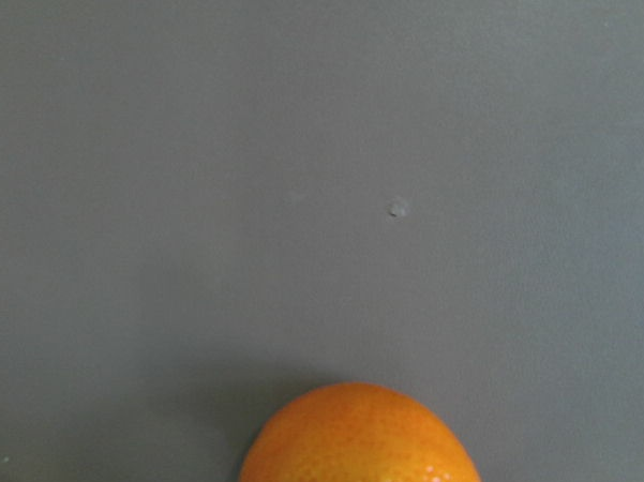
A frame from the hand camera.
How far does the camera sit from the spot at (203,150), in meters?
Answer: 0.173 m
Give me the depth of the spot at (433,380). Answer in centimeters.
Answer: 17.2 cm
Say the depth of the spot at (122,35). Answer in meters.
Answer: 0.173 m
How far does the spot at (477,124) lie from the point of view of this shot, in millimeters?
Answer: 169 mm
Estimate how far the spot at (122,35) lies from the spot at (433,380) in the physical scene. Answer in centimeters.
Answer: 16.2 cm
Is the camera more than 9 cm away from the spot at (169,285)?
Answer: Yes
